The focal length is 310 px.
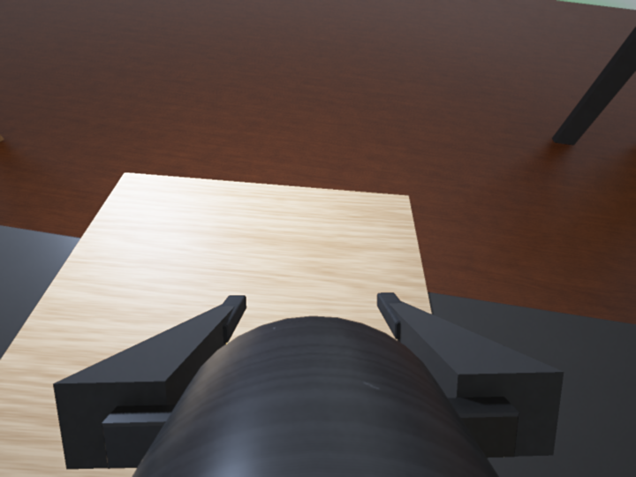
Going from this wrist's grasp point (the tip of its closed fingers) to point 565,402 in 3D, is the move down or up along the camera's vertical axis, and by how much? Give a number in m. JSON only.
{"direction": "down", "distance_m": 0.108}

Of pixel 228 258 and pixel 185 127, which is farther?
pixel 185 127

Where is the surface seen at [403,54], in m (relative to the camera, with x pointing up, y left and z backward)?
(1.314, -0.608, -2.220)

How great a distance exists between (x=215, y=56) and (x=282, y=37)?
568 mm

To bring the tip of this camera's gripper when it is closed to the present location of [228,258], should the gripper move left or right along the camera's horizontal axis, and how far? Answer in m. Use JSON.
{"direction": "left", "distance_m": 0.091}

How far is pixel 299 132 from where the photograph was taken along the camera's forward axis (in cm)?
153.7

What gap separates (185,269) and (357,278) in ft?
0.570

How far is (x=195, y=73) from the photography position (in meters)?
1.839

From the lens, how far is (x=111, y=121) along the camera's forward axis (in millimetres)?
1489

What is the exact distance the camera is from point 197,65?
1903 millimetres

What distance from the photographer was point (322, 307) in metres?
0.297

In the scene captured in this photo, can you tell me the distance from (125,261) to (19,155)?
148.9 cm

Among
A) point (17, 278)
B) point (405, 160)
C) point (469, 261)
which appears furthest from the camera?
point (405, 160)

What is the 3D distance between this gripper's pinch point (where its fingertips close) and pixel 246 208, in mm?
248

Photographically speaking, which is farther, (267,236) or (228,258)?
(267,236)

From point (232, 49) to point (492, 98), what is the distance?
66.56 inches

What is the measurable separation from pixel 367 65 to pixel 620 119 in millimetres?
1540

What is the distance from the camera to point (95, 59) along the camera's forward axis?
1.866 m

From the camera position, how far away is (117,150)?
4.459 feet

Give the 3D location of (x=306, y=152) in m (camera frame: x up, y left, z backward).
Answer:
(0.398, 0.055, -1.439)

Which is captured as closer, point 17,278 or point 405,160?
point 17,278

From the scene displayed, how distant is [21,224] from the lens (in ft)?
3.542

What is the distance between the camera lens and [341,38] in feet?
7.642

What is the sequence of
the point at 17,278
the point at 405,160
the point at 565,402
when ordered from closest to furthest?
the point at 565,402 → the point at 17,278 → the point at 405,160

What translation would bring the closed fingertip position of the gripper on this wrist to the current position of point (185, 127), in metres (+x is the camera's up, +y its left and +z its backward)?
(0.563, 0.633, -1.352)

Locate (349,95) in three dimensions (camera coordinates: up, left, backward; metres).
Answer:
(0.823, -0.181, -1.795)

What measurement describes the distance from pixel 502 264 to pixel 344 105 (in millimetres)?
1151
